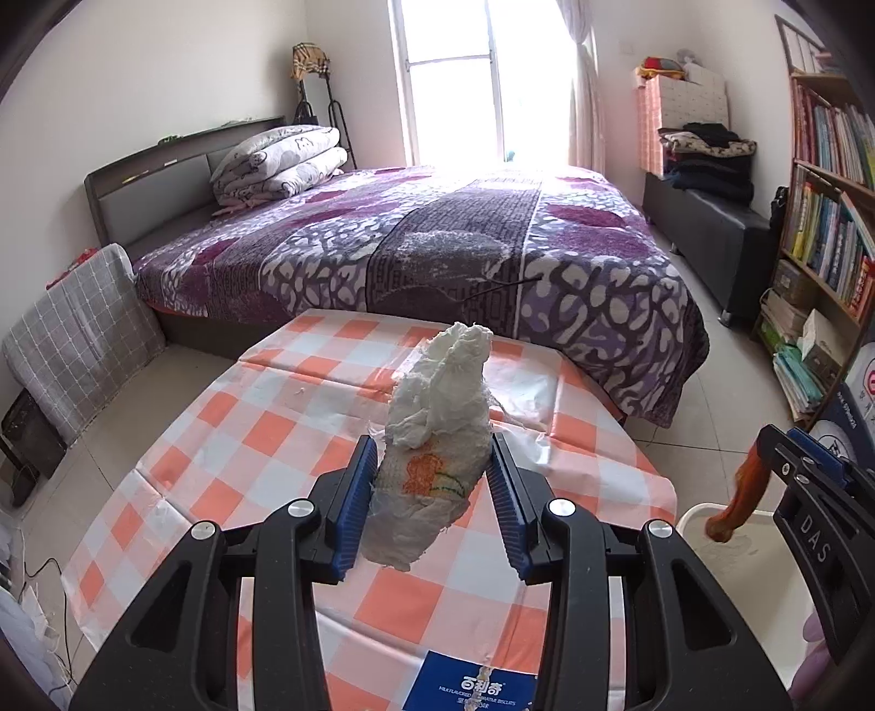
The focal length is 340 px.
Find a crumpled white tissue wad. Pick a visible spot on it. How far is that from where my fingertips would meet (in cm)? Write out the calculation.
Where the fingertips would meet: pixel (430, 449), depth ≈ 13.1 cm
Crumpled white tissue wad: pixel (438, 405), depth ≈ 10.3 cm
Ahead = object depth - fingertip depth = 10.3 - 13.1 = -2.8 cm
Right of the fingertips ≈ 0.2 cm
Down from the fingertips ≈ -2.1 cm
Straight-line distance = √(ahead² + right² + down²) = √((-2.8)² + 0.2² + (-2.1)²) = 3.5 cm
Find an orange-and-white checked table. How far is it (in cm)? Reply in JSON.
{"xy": [230, 438], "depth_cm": 36.2}
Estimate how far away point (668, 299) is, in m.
0.405
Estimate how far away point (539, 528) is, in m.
0.072
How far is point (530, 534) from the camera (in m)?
0.071
